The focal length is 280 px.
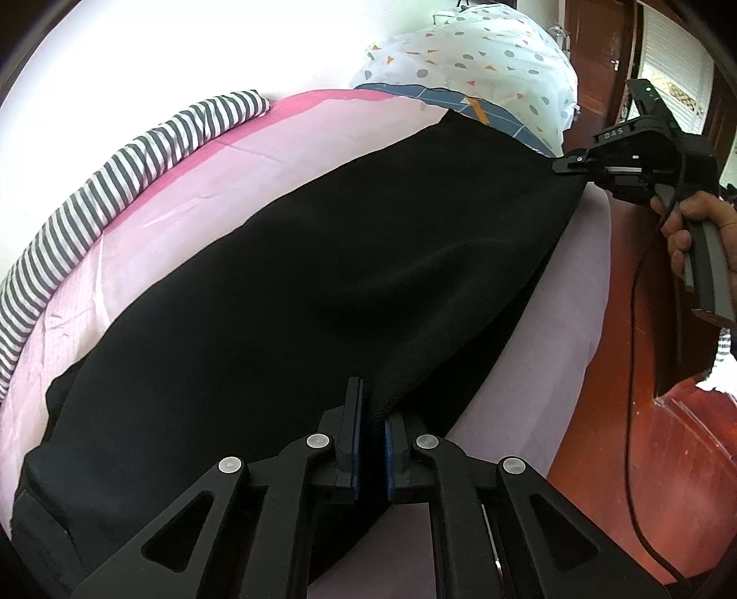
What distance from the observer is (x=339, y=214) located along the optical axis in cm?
18.1

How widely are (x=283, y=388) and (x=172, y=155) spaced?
0.42m

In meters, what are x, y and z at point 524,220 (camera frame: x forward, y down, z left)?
(0.170, -0.064, -0.108)

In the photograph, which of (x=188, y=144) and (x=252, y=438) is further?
(x=188, y=144)

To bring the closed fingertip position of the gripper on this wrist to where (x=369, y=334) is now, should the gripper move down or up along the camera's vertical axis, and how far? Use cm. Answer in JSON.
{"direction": "up", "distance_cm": 2.4}

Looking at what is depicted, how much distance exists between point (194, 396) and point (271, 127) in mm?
396

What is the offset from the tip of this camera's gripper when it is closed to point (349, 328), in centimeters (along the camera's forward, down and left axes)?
(0.4, -2.7, 0.9)

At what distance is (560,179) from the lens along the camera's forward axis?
0.683 feet

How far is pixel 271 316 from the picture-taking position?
0.14 meters

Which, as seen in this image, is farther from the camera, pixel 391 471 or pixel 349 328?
pixel 349 328

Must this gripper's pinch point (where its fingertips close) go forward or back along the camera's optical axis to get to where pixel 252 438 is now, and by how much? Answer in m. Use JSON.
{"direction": "back", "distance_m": 0.023}

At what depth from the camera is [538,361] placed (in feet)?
0.43

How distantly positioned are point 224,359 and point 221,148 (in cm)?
36.4

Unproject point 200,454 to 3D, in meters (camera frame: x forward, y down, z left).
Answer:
(0.101, 0.066, 0.078)

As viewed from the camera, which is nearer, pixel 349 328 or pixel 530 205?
pixel 349 328

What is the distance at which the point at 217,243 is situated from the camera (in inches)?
6.14

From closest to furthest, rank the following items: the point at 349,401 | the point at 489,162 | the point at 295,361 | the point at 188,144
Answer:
the point at 349,401
the point at 295,361
the point at 489,162
the point at 188,144

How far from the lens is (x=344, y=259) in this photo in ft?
0.52

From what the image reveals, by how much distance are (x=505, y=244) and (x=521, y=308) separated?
39mm

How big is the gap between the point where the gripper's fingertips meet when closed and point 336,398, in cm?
1.9

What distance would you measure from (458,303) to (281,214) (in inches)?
4.92

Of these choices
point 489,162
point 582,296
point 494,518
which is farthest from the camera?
point 489,162

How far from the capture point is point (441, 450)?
0.239ft

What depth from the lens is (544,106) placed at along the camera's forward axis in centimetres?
48.6

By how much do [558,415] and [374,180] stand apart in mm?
203

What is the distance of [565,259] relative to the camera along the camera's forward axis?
0.558ft

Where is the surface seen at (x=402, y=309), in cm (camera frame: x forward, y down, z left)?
(13.8, -0.1, -1.6)
